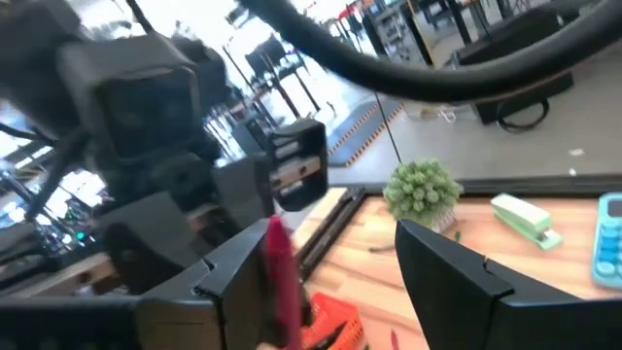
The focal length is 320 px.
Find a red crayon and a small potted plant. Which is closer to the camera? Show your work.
Red crayon: at (279, 249), depth ≈ 8.9 cm
Small potted plant: at (422, 192), depth ≈ 57.4 cm
Comparison: 8.9 < 57.4
Answer: red crayon
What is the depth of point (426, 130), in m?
2.969
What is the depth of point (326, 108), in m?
4.755
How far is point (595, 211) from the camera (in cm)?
48.6
